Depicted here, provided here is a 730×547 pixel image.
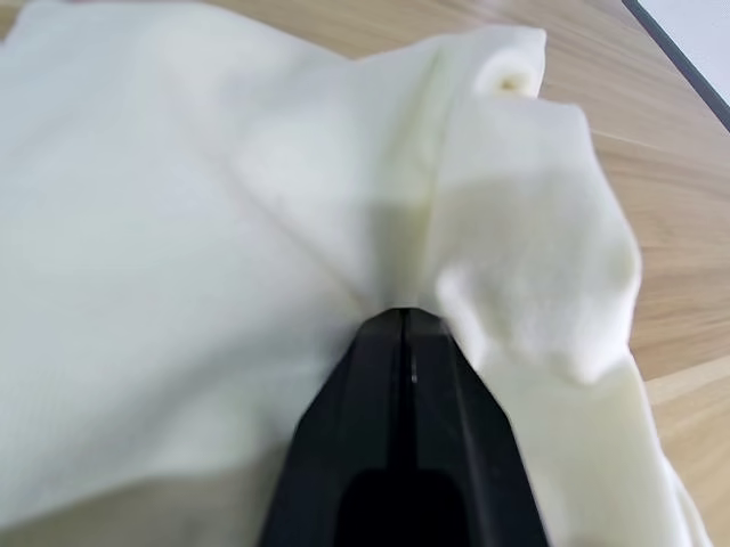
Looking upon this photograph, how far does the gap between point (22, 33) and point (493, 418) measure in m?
0.158

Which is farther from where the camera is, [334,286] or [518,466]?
[334,286]

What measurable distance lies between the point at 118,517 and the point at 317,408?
0.174 ft

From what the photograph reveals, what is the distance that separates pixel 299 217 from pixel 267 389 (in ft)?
0.146

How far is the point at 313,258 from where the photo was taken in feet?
0.295

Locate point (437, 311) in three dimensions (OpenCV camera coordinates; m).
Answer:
(0.016, 0.005, 0.085)

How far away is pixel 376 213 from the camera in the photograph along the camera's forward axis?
0.096m

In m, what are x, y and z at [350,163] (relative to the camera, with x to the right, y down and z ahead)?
(-0.006, -0.037, 0.098)

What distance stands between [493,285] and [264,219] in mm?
60

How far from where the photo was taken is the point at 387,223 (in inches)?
3.75

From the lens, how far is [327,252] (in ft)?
0.301

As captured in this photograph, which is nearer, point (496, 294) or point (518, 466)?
point (518, 466)

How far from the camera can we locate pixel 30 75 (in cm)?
9.0

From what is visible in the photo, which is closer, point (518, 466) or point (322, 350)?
point (518, 466)

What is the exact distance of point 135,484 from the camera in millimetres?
73

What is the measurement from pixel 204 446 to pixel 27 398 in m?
0.040

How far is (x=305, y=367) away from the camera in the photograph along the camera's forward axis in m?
0.078

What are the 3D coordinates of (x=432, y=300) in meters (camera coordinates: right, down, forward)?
(0.015, 0.002, 0.086)

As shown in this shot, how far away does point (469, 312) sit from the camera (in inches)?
3.31

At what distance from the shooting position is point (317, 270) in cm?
8.9
